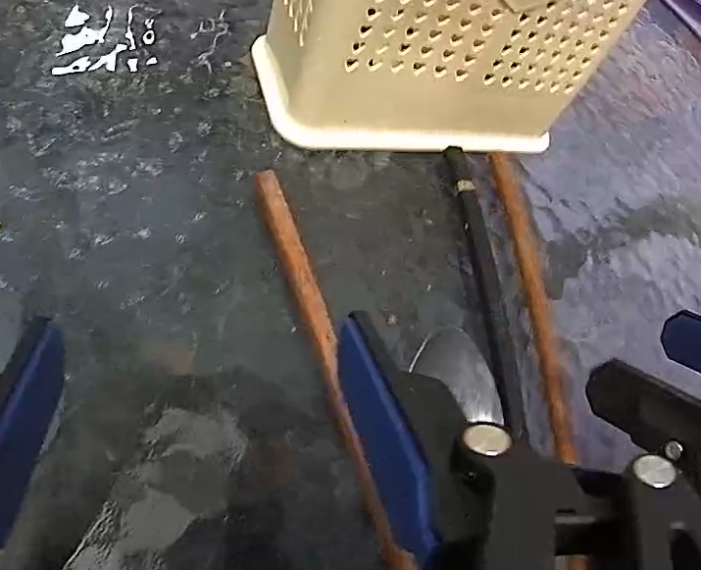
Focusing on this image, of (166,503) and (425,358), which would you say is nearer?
(166,503)

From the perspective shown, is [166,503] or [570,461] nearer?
[166,503]

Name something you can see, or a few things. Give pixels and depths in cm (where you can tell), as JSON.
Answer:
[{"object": "metal spoon", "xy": [456, 378]}, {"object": "black chopstick", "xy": [480, 255], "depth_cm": 21.4}]

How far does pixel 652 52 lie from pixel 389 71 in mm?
317

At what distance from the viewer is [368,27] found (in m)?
0.176

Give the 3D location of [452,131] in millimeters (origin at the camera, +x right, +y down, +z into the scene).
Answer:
(42, -59, 235)

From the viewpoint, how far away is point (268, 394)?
0.164m

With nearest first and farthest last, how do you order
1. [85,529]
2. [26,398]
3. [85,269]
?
1. [26,398]
2. [85,529]
3. [85,269]

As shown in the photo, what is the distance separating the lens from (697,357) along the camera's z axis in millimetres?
192

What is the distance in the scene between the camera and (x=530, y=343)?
207 mm

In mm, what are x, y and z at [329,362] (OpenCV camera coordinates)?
(-5, 22, 172)

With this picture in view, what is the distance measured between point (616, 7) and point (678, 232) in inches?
5.23

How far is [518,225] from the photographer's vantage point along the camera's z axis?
0.229 m

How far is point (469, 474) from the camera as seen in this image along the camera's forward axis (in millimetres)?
83

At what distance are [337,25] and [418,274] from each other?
3.37 inches

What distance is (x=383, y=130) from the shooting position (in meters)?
0.222

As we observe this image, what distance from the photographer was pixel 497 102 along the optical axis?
0.741ft

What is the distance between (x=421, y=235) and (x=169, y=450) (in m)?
0.114
